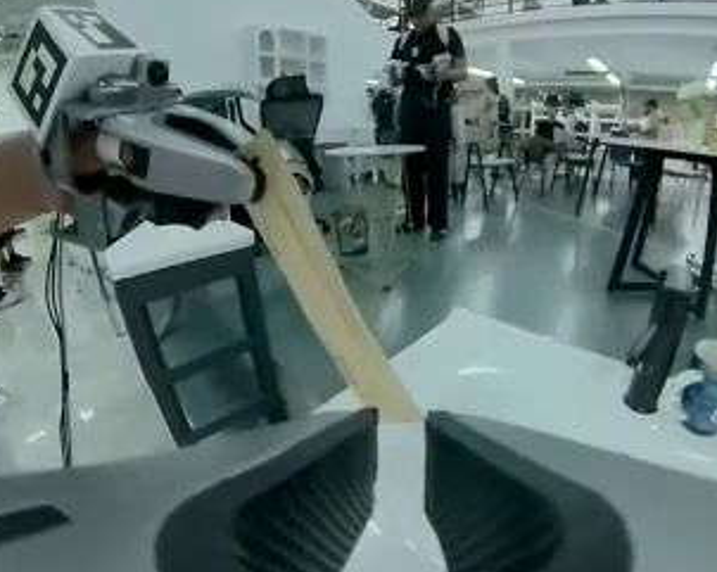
<question>Is the spot at (x=307, y=98) set back farther from the camera than the spot at (x=221, y=383)?</question>
<answer>yes</answer>
<question>From the camera, how far is the spot at (x=283, y=34)? I need it in centimeters. No need to be exact.</question>
<answer>334 cm.</answer>
<question>ok so the spot at (x=150, y=264) and the spot at (x=312, y=51), which one is further away from the camera in this shot</question>
<answer>My answer is the spot at (x=312, y=51).</answer>
<question>I'd like to know the distance between the spot at (x=312, y=51) and the spot at (x=307, y=98). I need it in centimeters. No need to be exact.</question>
<answer>Approximately 205 cm.</answer>
<question>please estimate depth for the spot at (x=288, y=107)
I need it in centimeters. No need to be exact.</question>
<answer>230 cm or so.</answer>
<question>Between the spot at (x=283, y=34) and the spot at (x=288, y=107), what's the distance? I need it in centimeters. No need to be exact.</question>
<answer>Approximately 186 cm.</answer>
<question>For the log: distance between the spot at (x=150, y=264) and the spot at (x=221, y=383)? I need it in centimeters. No need to be exact.</question>
<answer>Around 61 cm, point to point.</answer>
